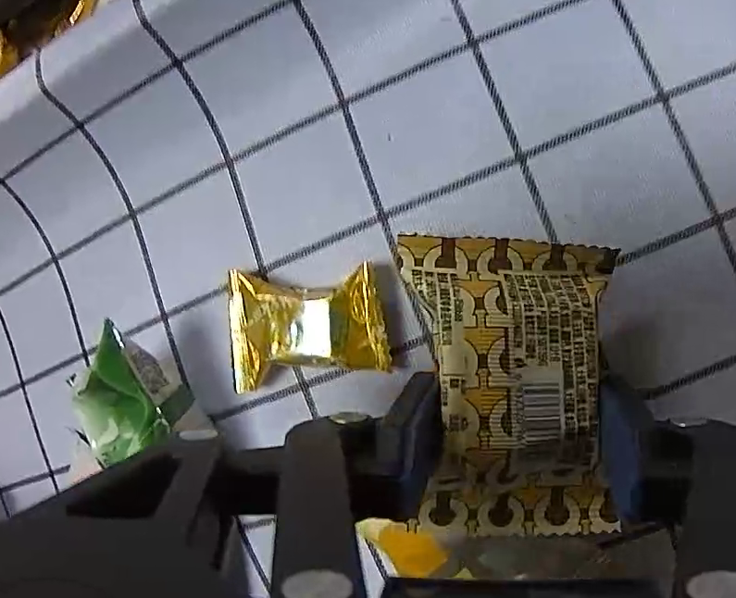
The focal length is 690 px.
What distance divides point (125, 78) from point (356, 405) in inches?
4.77

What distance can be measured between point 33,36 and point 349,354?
0.17 m

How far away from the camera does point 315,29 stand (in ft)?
0.63

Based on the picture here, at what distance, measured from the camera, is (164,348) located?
0.731 feet

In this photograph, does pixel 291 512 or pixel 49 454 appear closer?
pixel 291 512

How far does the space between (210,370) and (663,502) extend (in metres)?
0.16

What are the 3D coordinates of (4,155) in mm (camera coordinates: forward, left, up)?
(212, 128, 44)

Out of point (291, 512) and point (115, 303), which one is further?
point (115, 303)

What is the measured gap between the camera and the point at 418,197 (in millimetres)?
189

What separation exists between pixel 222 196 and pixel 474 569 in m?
0.13

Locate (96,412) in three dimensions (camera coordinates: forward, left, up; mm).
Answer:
(200, 85, -36)

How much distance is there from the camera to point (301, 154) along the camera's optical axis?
202 mm

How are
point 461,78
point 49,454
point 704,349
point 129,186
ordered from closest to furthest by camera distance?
point 704,349, point 461,78, point 129,186, point 49,454

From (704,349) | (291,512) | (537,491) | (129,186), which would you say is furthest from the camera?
(129,186)

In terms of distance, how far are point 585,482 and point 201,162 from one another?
0.492 ft

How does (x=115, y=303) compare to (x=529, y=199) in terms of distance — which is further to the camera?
(x=115, y=303)

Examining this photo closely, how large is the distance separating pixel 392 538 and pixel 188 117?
13.8 centimetres

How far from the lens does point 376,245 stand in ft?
0.64

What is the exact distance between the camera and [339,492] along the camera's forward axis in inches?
3.14

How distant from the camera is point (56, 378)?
0.799 ft

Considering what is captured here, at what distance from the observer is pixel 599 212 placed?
0.17 metres

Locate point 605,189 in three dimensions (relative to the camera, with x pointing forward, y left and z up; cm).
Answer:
(17.0, -6.1, 2.8)

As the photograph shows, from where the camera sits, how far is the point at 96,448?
0.672 feet
